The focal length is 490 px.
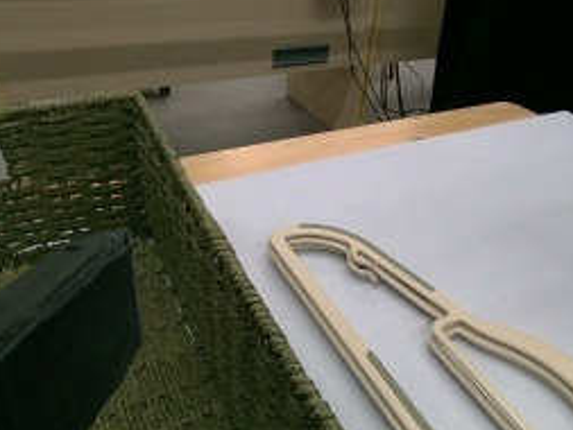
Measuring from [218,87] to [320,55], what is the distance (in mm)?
830

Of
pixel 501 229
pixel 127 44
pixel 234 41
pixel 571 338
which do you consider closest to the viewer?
pixel 571 338

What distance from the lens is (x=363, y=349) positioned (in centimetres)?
31.8

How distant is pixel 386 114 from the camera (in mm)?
2017

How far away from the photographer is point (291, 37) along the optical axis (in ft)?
5.223

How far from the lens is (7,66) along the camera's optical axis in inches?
50.94

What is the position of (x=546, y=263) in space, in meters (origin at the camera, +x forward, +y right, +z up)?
(0.405, 0.223, -0.042)

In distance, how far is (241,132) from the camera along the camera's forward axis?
1984mm

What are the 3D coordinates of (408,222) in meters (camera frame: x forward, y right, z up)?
(0.446, 0.113, -0.007)

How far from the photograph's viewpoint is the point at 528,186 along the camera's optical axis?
51.3 centimetres

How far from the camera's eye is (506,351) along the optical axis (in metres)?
0.320

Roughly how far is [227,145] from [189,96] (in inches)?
20.56

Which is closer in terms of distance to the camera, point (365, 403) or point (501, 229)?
point (365, 403)

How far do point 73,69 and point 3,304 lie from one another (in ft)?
4.813

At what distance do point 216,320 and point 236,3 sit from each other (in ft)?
4.583

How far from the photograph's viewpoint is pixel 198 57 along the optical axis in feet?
4.926

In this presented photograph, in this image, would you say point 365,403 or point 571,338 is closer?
point 365,403

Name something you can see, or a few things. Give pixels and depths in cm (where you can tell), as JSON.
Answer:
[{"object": "basket", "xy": [211, 241], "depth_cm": 22.0}, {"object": "hanger", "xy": [476, 338]}]
